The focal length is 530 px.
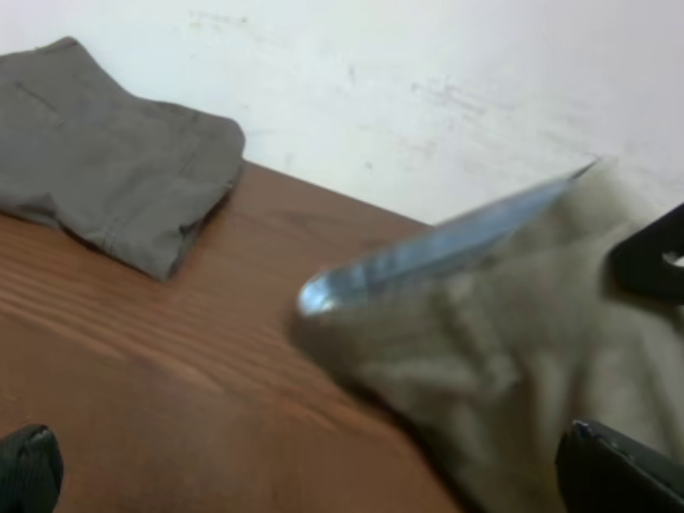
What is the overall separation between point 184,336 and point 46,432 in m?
0.258

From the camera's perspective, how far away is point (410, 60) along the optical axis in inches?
21.29

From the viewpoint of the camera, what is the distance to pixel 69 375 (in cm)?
28.4

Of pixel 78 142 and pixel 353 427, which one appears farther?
pixel 78 142

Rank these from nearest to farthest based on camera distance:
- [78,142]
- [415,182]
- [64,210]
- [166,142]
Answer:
[64,210] < [78,142] < [166,142] < [415,182]

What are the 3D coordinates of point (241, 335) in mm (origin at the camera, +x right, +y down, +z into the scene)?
(-70, 55, 362)

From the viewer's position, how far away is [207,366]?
0.326 metres

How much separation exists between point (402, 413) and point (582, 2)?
1.374 feet

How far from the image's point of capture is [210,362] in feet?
1.082

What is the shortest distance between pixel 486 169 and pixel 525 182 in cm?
4.6

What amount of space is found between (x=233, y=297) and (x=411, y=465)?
17.2cm

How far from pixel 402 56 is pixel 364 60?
0.124ft

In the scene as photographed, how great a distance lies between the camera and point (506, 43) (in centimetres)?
52.7

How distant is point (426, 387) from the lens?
31.9 centimetres

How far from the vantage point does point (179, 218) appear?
0.388 meters

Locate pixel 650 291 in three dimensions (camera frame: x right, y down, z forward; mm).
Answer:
(97, 11, 171)

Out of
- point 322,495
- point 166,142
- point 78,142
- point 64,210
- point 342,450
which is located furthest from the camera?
point 166,142

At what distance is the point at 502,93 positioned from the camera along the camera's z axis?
21.64 inches

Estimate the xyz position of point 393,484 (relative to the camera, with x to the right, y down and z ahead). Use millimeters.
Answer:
(29, 131, 302)

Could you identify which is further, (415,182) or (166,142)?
(415,182)

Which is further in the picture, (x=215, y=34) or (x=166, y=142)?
(x=215, y=34)

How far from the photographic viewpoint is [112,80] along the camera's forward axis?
1.836 ft

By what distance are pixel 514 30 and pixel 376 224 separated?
233 millimetres
